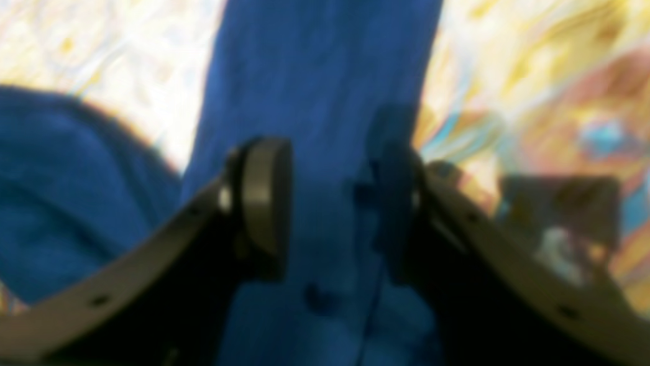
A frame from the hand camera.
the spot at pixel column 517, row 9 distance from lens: 152 mm
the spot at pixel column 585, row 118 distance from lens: 145 mm
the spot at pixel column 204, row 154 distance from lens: 201 mm
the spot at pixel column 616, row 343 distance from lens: 46 mm
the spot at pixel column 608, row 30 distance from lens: 139 mm
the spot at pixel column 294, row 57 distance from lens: 174 mm
